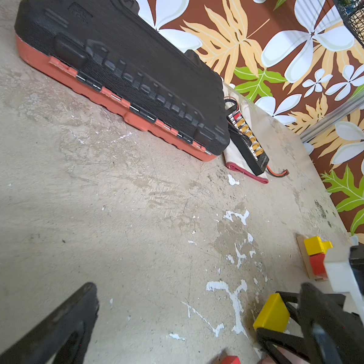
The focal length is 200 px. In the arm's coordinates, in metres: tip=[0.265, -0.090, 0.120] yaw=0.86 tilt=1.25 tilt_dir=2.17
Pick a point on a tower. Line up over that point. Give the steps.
Tower: pixel (315, 255)
Going straight down, the gripper lands at: (109, 325)
Gap right in the picture ~ 0.345 m
Gap up in the picture ~ 0.122 m
Picture right, in the arm's axes = (cos(yaw), sin(yaw)) = (cos(0.86), sin(0.86)) = (0.652, 0.758)
Picture up, in the arm's axes = (-sin(yaw), cos(yaw)) = (-0.758, 0.652)
Move = gap right * picture right + gap up * picture up = 0.345 * (0.652, 0.758) + 0.122 * (-0.758, 0.652) = (0.132, 0.341) m
Goal = tip + move = (0.265, -0.090) + (0.132, 0.341) = (0.397, 0.251) m
Distance to move = sqrt(0.132**2 + 0.341**2) = 0.366 m
Lined up before the move (within 0.02 m)? 0.366 >= 0.02, so no
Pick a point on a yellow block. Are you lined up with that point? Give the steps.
Yellow block: pixel (273, 314)
Going straight down, the gripper lands at: (109, 325)
Gap right in the picture ~ 0.178 m
Gap up in the picture ~ 0.019 m
Picture right, in the arm's axes = (cos(yaw), sin(yaw)) = (cos(0.86), sin(0.86)) = (0.652, 0.758)
Picture up, in the arm's axes = (-sin(yaw), cos(yaw)) = (-0.758, 0.652)
Move = gap right * picture right + gap up * picture up = 0.178 * (0.652, 0.758) + 0.019 * (-0.758, 0.652) = (0.102, 0.147) m
Goal = tip + move = (0.265, -0.090) + (0.102, 0.147) = (0.367, 0.057) m
Distance to move = sqrt(0.102**2 + 0.147**2) = 0.179 m
Lined up (within 0.02 m)? 0.179 >= 0.02, so no
